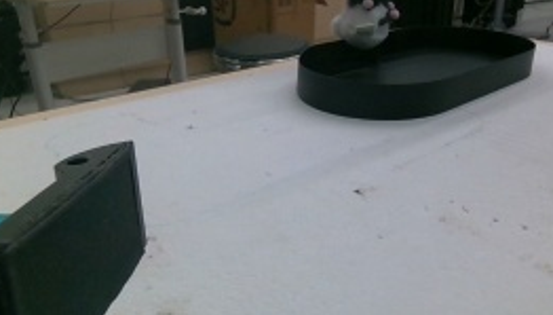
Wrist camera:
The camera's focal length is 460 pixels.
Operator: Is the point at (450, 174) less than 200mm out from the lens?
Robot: no
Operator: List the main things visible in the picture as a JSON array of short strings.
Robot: ["black oval tray", "white tabletop", "black gripper part", "round pale object with small knobs", "cardboard box", "round dark stool seat", "metal frame"]
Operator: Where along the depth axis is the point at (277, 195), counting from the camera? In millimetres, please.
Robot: 261mm
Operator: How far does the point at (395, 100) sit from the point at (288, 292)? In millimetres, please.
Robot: 209mm
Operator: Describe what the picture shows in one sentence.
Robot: A black oval tray with a round pale object at its far side sits on a marked white tabletop, with a black gripper part at the lower left and a cluttered room behind.
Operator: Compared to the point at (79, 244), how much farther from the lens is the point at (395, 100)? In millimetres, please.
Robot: 276mm
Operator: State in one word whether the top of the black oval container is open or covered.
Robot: Open
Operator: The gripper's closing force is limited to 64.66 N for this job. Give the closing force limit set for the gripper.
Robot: The gripper's closing force limit is 64.66 N.
